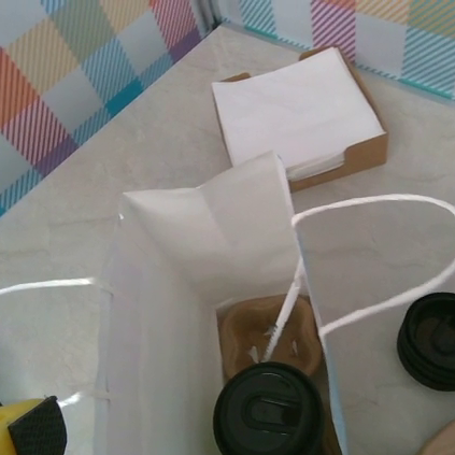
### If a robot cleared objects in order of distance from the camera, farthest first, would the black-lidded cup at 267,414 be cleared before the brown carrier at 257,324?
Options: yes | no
no

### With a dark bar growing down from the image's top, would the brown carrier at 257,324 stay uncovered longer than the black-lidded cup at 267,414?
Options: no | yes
no

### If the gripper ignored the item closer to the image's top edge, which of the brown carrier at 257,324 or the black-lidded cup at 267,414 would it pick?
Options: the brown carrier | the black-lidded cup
the black-lidded cup

